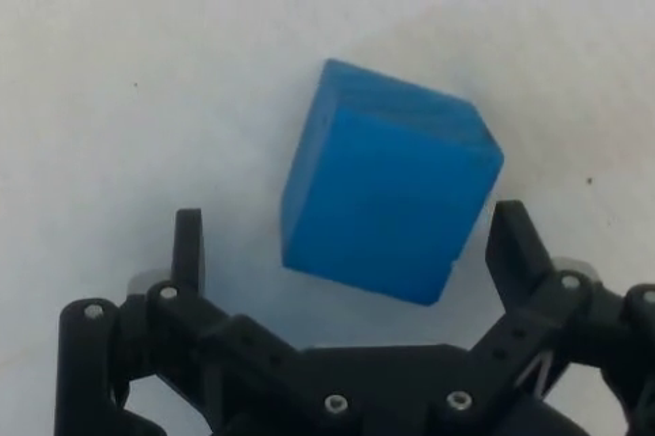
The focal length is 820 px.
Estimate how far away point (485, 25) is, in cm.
24.6
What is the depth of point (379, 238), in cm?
23.0
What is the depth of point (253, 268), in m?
0.294
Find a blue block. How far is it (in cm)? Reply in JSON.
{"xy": [398, 160], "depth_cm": 21.5}
